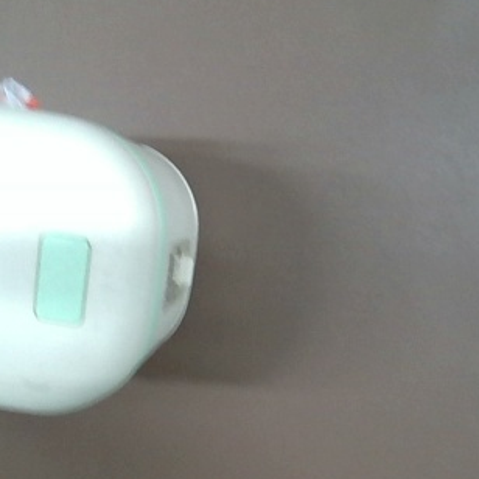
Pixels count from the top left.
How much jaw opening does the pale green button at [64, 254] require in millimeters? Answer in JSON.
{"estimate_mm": 25}

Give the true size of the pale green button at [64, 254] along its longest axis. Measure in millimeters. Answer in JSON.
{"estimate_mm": 45}

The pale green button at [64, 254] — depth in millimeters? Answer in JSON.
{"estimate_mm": 295}

